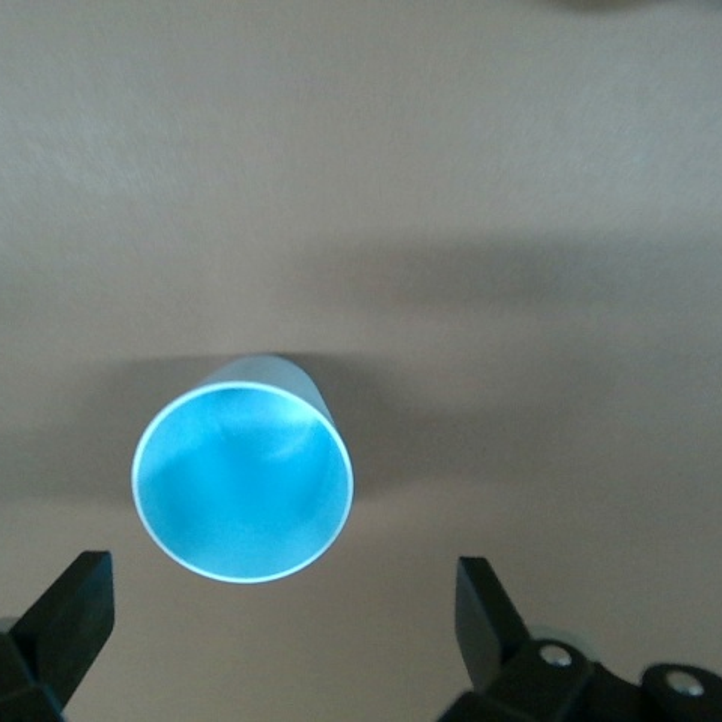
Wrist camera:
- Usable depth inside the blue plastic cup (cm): 7.6 cm
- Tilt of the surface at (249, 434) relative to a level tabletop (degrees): 6 degrees
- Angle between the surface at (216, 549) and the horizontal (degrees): 81 degrees
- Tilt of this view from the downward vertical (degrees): 16 degrees
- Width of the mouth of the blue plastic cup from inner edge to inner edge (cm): 7.4 cm
